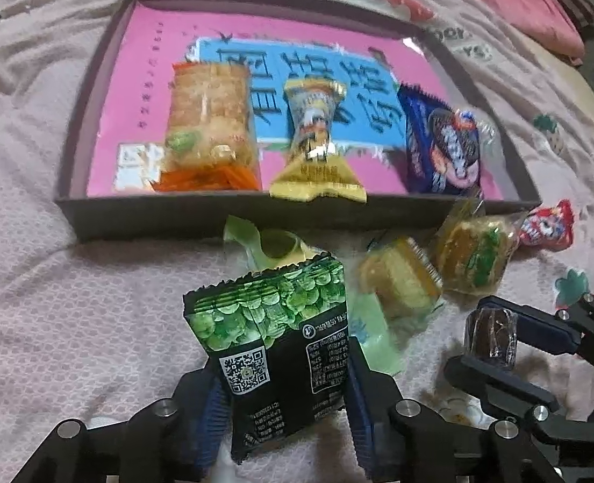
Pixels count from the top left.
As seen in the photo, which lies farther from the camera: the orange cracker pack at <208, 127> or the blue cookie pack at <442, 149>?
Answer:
The blue cookie pack
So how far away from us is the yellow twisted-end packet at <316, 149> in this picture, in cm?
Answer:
13.7 centimetres
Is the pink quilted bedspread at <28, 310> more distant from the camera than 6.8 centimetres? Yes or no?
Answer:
Yes
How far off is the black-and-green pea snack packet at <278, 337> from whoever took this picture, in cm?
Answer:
9.1 centimetres
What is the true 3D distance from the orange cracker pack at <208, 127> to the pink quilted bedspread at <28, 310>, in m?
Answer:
0.116 metres
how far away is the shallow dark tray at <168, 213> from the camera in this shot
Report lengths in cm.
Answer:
12.8 centimetres
